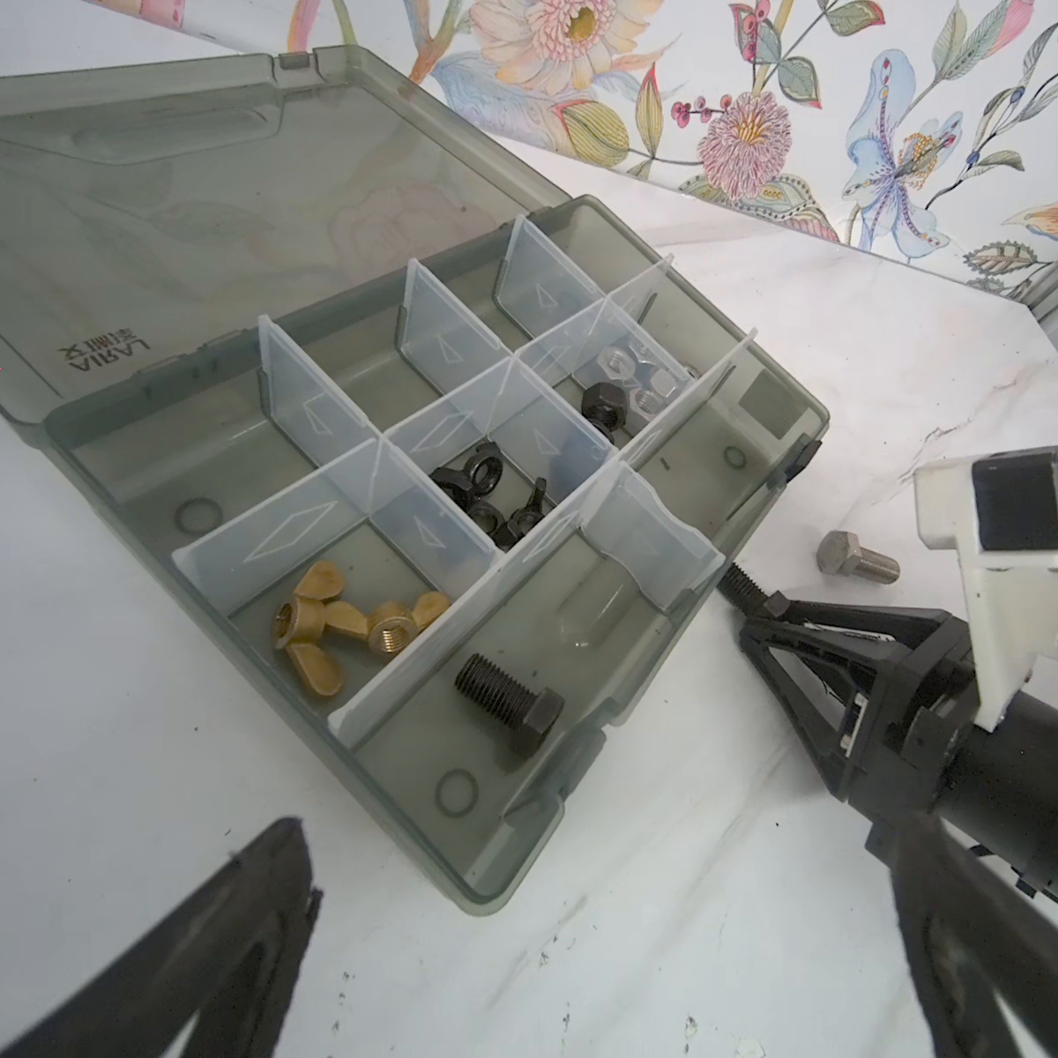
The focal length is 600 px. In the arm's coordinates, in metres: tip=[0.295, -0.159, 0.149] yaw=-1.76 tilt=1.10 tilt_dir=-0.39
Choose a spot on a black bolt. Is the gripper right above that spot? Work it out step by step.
Black bolt: pixel (527, 711)
Where the gripper would land: (473, 896)
Offset right in the picture ≈ 0.019 m
Offset up in the picture ≈ 0.058 m
Picture right, in the arm's axes = (cos(yaw), sin(yaw)) = (cos(-1.76), sin(-1.76)) = (-0.188, -0.982)
Picture up, in the arm's axes = (-sin(yaw), cos(yaw)) = (0.982, -0.188)
Move = offset right × picture right + offset up × picture up = 0.019 × (-0.188, -0.982) + 0.058 × (0.982, -0.188) = (0.053, -0.030) m
Target = tip + move = (0.295, -0.159) + (0.053, -0.030) = (0.348, -0.189) m
Length of the move = √(0.053² + (-0.030)²) = 0.061 m
Lined up (within 0.02 m)? 0.061 ≥ 0.02, so no
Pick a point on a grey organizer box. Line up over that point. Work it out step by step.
Grey organizer box: pixel (98, 218)
Where the gripper would land: (473, 896)
Offset right in the picture ≈ -0.199 m
Offset up in the picture ≈ 0.253 m
Picture right, in the arm's axes = (cos(yaw), sin(yaw)) = (cos(-1.76), sin(-1.76)) = (-0.188, -0.982)
Picture up, in the arm's axes = (-sin(yaw), cos(yaw)) = (0.982, -0.188)
Move = offset right × picture right + offset up × picture up = -0.199 × (-0.188, -0.982) + 0.253 × (0.982, -0.188) = (0.286, 0.148) m
Target = tip + move = (0.295, -0.159) + (0.286, 0.148) = (0.581, -0.011) m
Length of the move = √(0.286² + 0.148²) = 0.322 m
Lined up before moving (within 0.02 m)? 0.322 ≥ 0.02, so no
